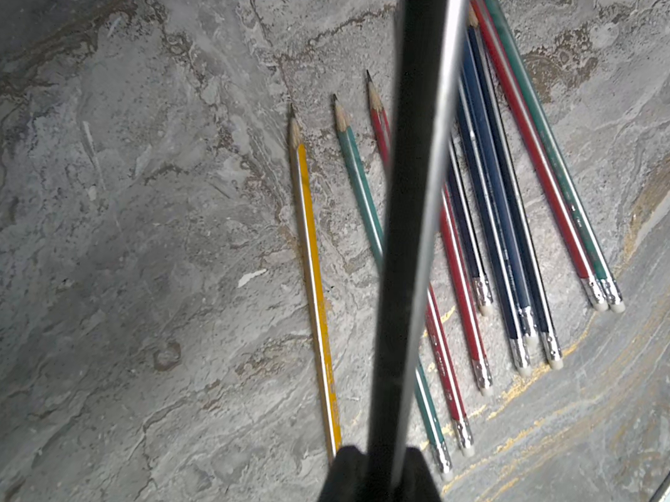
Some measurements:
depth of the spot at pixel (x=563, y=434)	0.21 metres
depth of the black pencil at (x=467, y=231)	0.21 metres
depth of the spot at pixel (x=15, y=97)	0.21 metres
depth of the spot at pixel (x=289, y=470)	0.21 metres
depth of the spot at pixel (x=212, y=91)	0.21 metres
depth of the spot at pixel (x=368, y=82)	0.20 metres
